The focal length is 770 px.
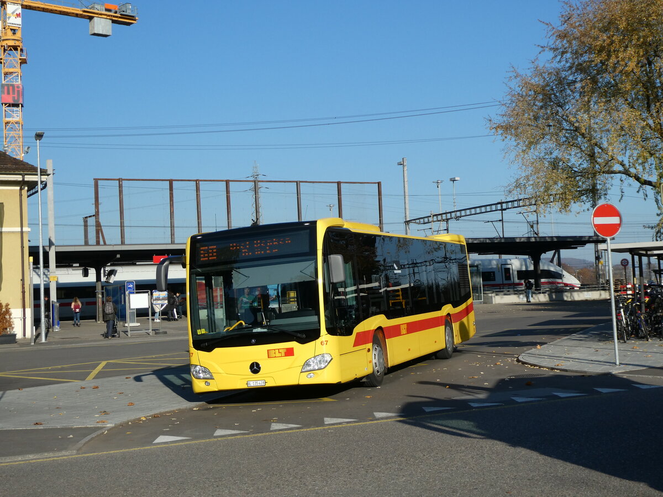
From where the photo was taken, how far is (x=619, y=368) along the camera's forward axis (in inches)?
531

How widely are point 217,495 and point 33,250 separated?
4382 centimetres

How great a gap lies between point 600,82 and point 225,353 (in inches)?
852

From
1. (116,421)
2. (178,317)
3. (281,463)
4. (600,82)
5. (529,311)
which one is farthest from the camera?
(178,317)

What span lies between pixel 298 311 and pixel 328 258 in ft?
3.11

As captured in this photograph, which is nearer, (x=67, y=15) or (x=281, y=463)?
(x=281, y=463)

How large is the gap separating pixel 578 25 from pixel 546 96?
281cm

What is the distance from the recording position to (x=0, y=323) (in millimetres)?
33969

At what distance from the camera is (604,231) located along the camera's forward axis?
1410 centimetres

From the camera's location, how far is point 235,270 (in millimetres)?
12109

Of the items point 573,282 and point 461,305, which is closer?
point 461,305

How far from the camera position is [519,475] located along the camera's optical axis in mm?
6379

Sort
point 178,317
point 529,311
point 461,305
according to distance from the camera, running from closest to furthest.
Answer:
point 461,305
point 529,311
point 178,317

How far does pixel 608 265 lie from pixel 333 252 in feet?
17.6

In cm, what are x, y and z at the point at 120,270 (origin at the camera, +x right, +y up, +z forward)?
(-1676, -178, 6103)

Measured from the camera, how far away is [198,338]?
480 inches

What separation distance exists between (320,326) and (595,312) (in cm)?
2640

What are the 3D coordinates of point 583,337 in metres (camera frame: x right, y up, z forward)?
(6.53, -2.30, 19.91)

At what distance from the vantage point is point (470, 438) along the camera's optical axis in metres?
8.14

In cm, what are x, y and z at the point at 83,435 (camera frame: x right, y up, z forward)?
(-316, -239, 980)

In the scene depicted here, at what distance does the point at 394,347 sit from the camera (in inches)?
565

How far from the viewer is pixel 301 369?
1157 cm

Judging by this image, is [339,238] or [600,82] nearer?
[339,238]
